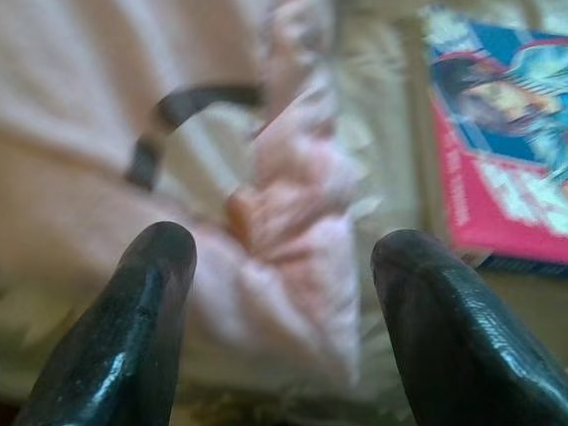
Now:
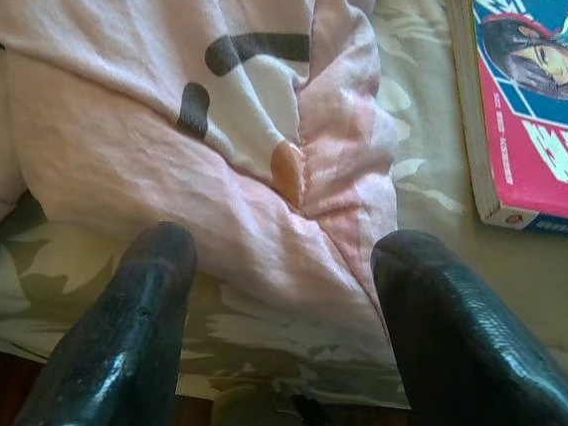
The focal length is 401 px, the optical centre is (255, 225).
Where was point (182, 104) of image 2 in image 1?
[131, 160]
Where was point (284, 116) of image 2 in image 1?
[237, 167]
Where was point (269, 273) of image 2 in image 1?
[227, 320]
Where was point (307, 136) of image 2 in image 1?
[260, 185]
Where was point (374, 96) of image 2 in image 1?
[328, 140]
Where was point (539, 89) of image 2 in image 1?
[490, 126]
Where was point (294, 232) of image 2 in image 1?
[251, 279]
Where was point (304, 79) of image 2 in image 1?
[257, 127]
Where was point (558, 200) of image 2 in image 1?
[510, 237]
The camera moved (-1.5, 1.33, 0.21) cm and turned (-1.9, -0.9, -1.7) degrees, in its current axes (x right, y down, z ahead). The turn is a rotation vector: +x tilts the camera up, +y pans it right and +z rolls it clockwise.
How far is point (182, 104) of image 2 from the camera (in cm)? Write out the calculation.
In image 1: (131, 160)
Lens distortion: small
Without the rotation = (131, 160) rotated by (1.9, 0.9, 1.7) degrees = (139, 143)
Disparity in x = 139 - 182 = -43 px
Pixels from centre = 139 - 255 = -116 px
Depth = (focal length * move right - pixels from centre * move ahead) / disparity = (401 * (-1.5) - (-116) * 0.21) / (-43) = (-601.5 - (-24.36)) / (-43) = -577.14 / (-43) = 13.4 cm
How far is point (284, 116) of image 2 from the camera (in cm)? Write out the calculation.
In image 1: (237, 167)
Lens distortion: small
Without the rotation = (237, 167) rotated by (1.9, 0.9, 1.7) degrees = (245, 153)
Disparity in x = 245 - 284 = -39 px
Pixels from centre = 245 - 255 = -10 px
Depth = (focal length * move right - pixels from centre * move ahead) / disparity = (401 * (-1.5) - (-10) * 0.21) / (-39) = (-601.5 - (-2.1)) / (-39) = -599.4 / (-39) = 15.4 cm
